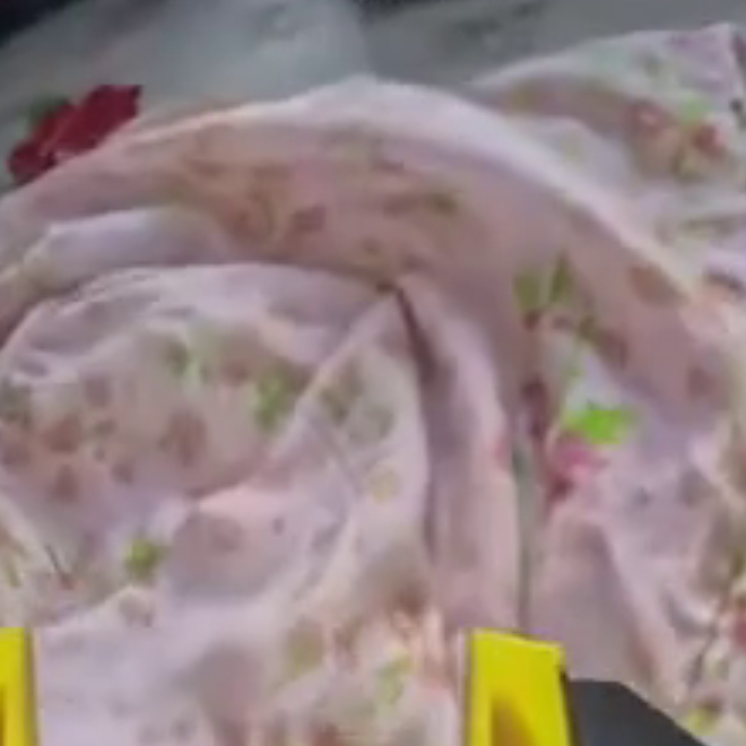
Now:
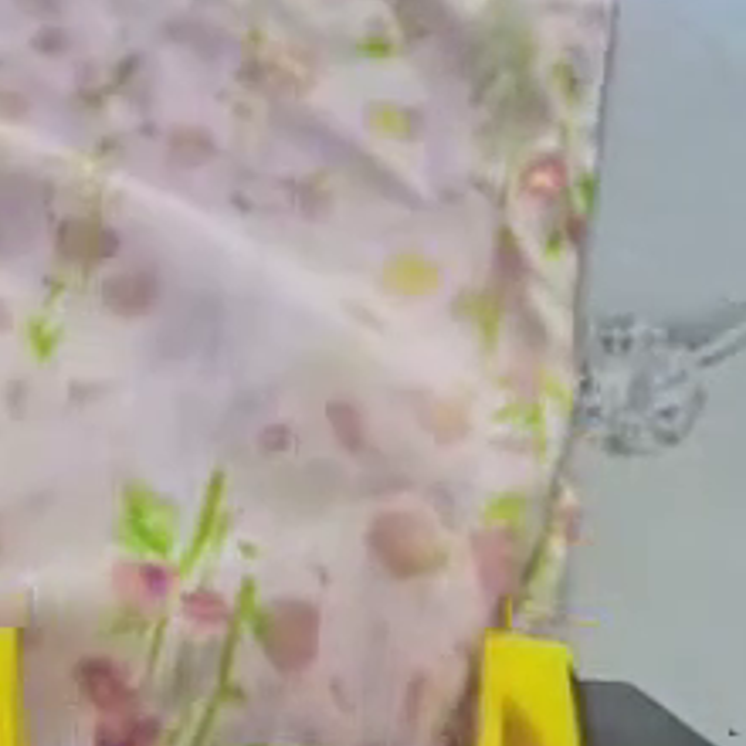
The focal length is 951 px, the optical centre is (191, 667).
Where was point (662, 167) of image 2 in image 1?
out of view
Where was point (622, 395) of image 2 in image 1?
out of view
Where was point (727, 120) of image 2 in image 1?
out of view
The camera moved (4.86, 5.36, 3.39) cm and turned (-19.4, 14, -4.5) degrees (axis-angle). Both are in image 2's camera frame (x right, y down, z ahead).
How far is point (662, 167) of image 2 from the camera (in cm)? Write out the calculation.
Same point in image 1: out of view, so can't triangulate
Depth by eye ~ 21.2 cm
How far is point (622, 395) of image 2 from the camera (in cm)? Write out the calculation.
Same point in image 1: out of view, so can't triangulate
Depth by eye ~ 21.2 cm
